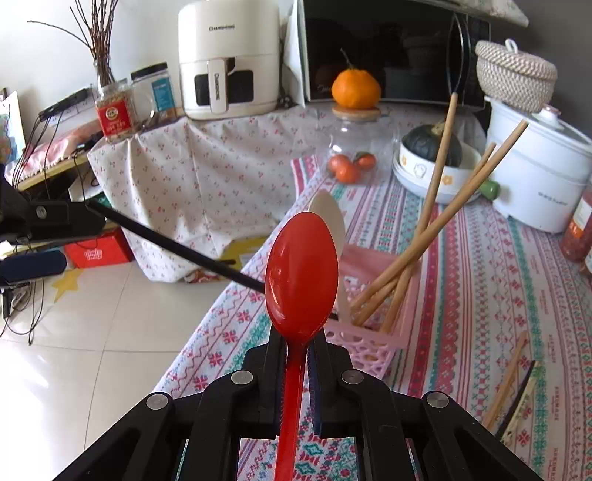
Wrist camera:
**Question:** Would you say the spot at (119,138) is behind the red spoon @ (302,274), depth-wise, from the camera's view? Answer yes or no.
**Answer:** yes

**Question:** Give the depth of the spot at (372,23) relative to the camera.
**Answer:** 39.0 cm

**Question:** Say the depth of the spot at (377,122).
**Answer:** 42.5 cm

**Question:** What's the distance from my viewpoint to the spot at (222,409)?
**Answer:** 6.3 cm

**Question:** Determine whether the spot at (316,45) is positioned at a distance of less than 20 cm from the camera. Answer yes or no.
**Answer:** no

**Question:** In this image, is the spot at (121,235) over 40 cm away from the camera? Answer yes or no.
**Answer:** yes

